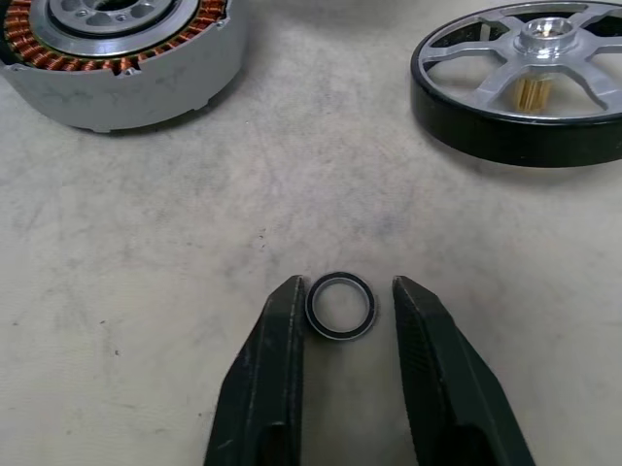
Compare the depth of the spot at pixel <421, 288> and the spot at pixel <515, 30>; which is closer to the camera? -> the spot at pixel <421, 288>
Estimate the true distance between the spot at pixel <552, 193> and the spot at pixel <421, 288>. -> around 6.6 cm
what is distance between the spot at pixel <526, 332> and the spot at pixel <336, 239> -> around 5.6 cm
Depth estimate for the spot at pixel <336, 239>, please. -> around 11.5 cm
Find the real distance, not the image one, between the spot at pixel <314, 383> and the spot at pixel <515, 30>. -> around 12.7 cm
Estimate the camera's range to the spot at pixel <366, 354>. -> around 9.7 cm
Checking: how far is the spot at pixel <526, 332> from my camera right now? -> around 9.8 cm
